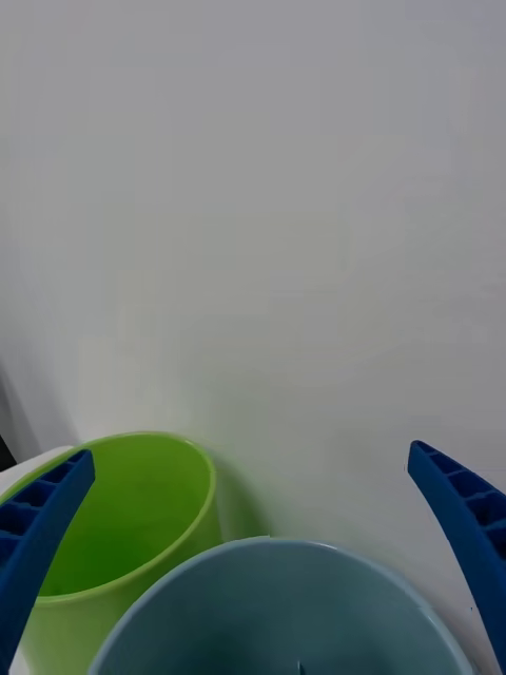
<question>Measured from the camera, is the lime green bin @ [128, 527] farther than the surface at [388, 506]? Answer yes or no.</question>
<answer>Yes</answer>
